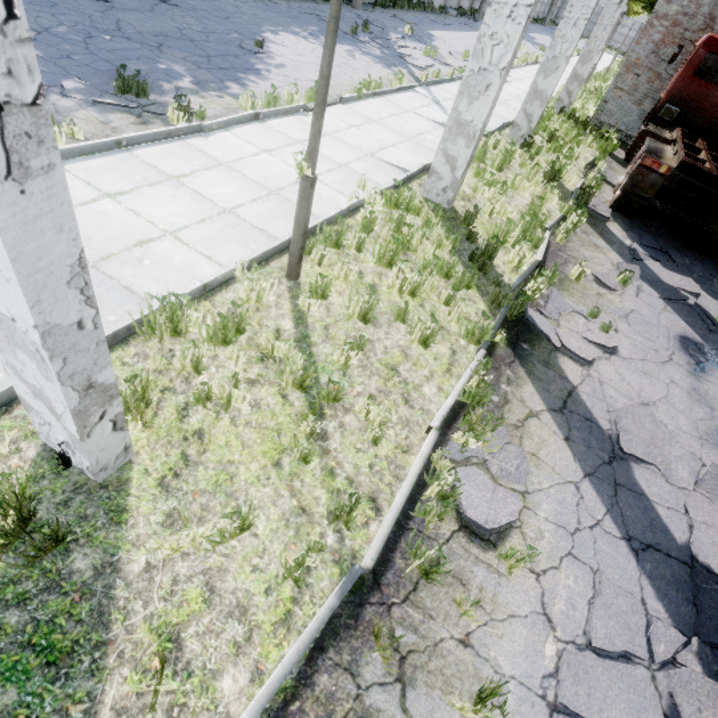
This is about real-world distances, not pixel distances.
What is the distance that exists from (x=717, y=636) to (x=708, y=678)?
0.50m

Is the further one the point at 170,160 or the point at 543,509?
the point at 170,160

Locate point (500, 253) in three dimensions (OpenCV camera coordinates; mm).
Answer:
(2478, -1837, 7251)

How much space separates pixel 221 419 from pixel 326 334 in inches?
61.4

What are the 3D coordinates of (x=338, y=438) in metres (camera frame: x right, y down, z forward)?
(-0.18, 0.73, 3.93)

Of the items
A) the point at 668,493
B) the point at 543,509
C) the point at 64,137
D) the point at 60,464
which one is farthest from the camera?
the point at 64,137

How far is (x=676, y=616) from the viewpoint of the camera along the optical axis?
3482 mm

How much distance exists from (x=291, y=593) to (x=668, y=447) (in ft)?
15.2

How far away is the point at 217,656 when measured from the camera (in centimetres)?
266

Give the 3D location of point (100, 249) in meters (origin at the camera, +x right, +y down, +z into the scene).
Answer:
(-2.84, -1.22, 4.91)

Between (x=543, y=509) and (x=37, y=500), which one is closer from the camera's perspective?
(x=37, y=500)

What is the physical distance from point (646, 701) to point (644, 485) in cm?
207

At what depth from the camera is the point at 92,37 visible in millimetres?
9241

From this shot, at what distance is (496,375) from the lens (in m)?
5.05

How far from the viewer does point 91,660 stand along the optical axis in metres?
2.54

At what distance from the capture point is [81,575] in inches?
110

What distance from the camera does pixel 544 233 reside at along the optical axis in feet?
24.6

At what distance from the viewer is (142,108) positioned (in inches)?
299

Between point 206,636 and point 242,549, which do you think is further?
point 242,549

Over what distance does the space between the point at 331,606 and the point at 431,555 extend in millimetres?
780

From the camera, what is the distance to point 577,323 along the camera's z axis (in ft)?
20.7

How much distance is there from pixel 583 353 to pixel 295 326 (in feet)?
12.8

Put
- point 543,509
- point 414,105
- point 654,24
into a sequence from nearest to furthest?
point 543,509
point 414,105
point 654,24
